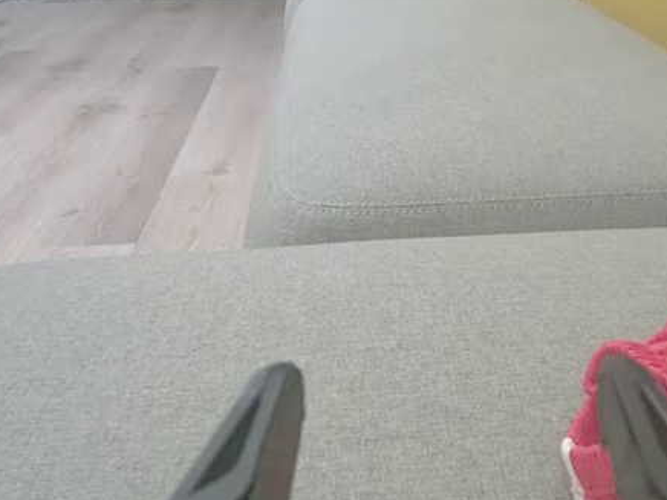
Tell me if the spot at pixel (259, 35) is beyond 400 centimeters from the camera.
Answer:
No
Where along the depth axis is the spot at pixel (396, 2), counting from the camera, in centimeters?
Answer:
124.6 centimeters
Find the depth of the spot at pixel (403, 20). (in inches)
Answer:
43.4 inches
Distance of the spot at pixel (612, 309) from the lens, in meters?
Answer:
0.367 meters
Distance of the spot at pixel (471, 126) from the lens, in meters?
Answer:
0.708 meters
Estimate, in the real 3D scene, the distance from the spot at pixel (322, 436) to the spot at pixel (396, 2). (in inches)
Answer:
41.9 inches
